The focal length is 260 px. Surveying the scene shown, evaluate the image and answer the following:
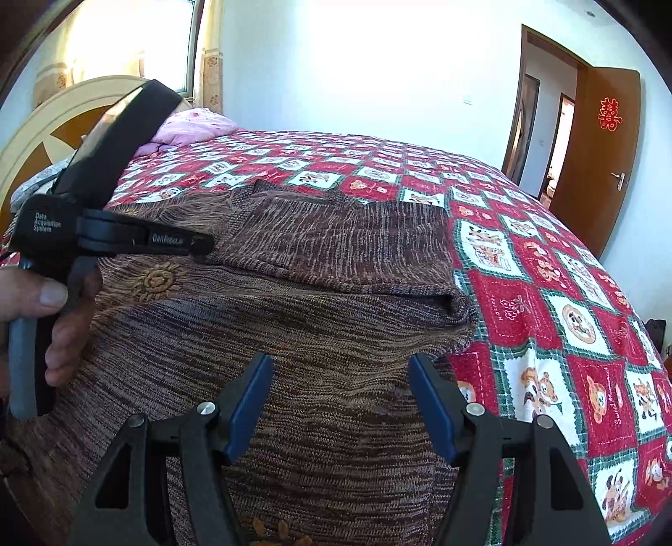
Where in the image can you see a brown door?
(601, 168)

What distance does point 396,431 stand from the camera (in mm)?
113

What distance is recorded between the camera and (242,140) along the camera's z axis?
948mm

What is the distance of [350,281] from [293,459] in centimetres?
12.9

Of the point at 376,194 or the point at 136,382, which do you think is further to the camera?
the point at 376,194

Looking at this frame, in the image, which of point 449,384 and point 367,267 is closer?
point 449,384

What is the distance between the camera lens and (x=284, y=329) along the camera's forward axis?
6.41 inches

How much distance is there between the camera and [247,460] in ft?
0.318

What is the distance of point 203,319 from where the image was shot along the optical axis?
0.156 meters

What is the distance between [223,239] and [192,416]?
0.673 feet

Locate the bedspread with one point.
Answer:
(567, 319)

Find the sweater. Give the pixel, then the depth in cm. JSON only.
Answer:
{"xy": [328, 294], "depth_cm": 18.1}

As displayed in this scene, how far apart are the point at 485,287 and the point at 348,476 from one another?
206 millimetres

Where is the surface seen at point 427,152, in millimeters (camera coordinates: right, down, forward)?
(375, -582, 945)

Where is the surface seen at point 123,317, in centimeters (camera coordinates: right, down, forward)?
(-16.2, 2.1, 14.3)

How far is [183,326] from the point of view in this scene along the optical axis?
6.00 inches

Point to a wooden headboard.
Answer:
(55,122)

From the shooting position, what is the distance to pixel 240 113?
1898 mm

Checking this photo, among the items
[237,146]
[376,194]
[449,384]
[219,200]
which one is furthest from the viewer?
[237,146]

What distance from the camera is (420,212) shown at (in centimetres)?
28.1

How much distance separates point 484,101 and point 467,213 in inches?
82.37
